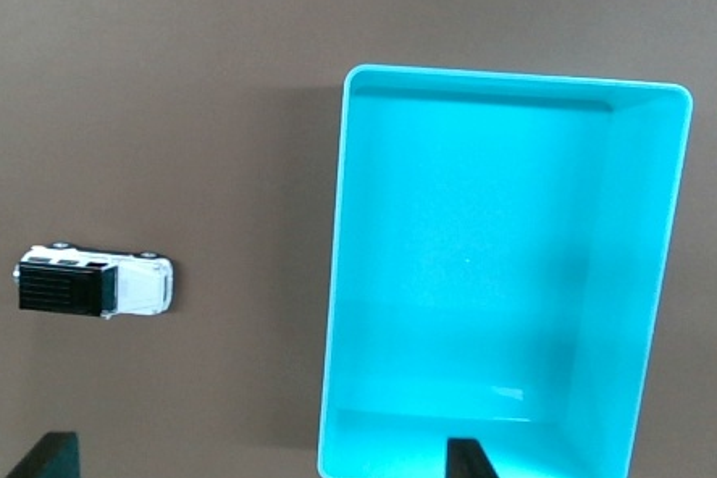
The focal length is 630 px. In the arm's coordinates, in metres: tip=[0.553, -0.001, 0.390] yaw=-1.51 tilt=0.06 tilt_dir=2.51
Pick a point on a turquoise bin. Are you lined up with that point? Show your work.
Turquoise bin: at (504, 213)
Spot straight below the gripper: (310, 214)
Offset right in the image ≈ 0.170 m
Offset up in the image ≈ 0.000 m
Image right, in the arm's axes = (cos(yaw), sin(yaw)) = (cos(-1.51), sin(-1.51)) = (0.061, -0.998)
Image up, in the arm's axes = (-sin(yaw), cos(yaw)) = (0.998, 0.061)
Move = offset right × image right + offset up × image up = 0.170 × (0.061, -0.998) + 0.000 × (0.998, 0.061) = (0.010, -0.170) m
Target = tip + move = (0.553, -0.001) + (0.010, -0.170) = (0.563, -0.171) m
Length of the move = √(0.010² + (-0.170)²) = 0.170 m
Lined up (within 0.02 m)? 0.170 ≥ 0.02, so no
